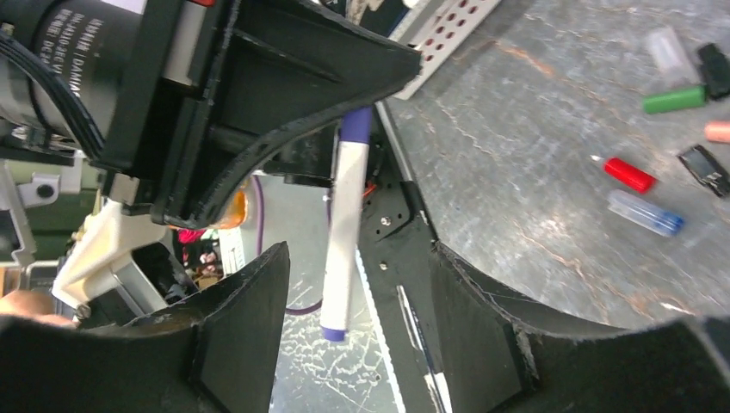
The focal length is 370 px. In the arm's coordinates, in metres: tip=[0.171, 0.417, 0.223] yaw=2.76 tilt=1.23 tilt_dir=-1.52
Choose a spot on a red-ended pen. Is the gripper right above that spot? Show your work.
Red-ended pen: at (637, 180)
Going straight down, the gripper lands at: (570, 254)
Error right in the picture ≈ 0.050 m
Error up in the picture ≈ 0.049 m
Picture right, in the arm's axes = (cos(yaw), sin(yaw)) = (cos(2.76), sin(2.76)) = (-0.928, 0.372)
Picture up, in the arm's axes = (-sin(yaw), cos(yaw)) = (-0.372, -0.928)
Move = error right × picture right + error up × picture up = 0.050 × (-0.928, 0.372) + 0.049 × (-0.372, -0.928) = (-0.065, -0.027) m
Goal = tip + move = (0.171, 0.417) + (-0.065, -0.027) = (0.106, 0.390) m
Distance to move = √((-0.065)² + (-0.027)²) = 0.070 m
Lined up (within 0.02 m)? 0.070 ≥ 0.02, so no
